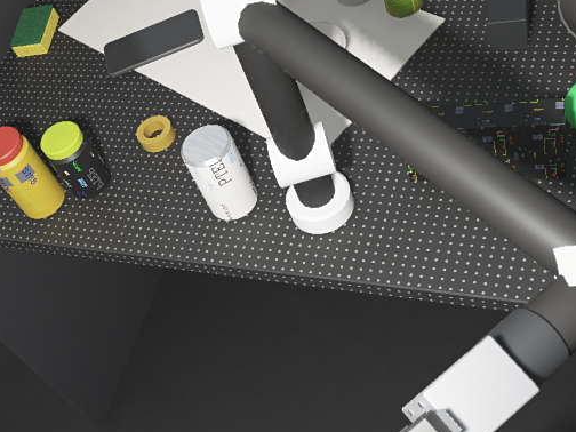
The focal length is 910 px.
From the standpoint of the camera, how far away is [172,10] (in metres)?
1.477

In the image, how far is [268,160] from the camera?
1241 millimetres

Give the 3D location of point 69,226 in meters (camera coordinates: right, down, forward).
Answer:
(-0.307, 0.015, 1.268)

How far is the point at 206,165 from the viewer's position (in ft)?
3.618

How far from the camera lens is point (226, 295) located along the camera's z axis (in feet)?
6.844

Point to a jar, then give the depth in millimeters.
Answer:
[76,160], 1222 millimeters

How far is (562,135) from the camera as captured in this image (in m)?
1.040

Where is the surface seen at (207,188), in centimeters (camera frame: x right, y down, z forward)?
(-10.1, -3.5, 114.0)

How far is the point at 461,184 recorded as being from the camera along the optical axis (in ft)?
2.404

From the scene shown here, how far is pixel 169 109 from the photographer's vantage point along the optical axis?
53.18 inches

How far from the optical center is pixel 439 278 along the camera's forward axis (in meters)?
1.067

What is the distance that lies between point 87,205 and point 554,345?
0.802 metres
